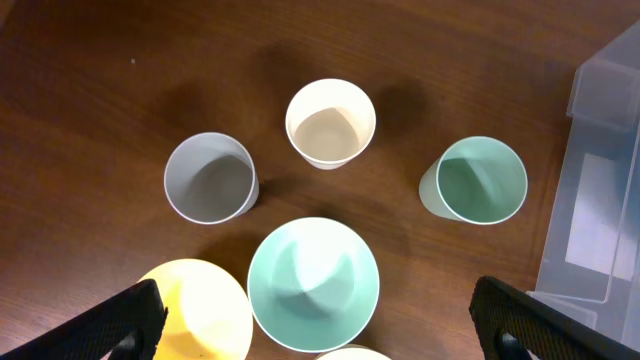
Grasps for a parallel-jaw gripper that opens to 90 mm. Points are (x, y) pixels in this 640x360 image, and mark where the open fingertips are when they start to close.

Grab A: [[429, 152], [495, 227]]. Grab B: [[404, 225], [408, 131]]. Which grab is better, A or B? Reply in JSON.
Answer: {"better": "A", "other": "misses"}

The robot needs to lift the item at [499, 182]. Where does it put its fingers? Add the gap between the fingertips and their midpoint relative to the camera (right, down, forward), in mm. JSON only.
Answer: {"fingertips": [[449, 140], [486, 231]], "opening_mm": 90, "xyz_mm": [136, 4, 300]}

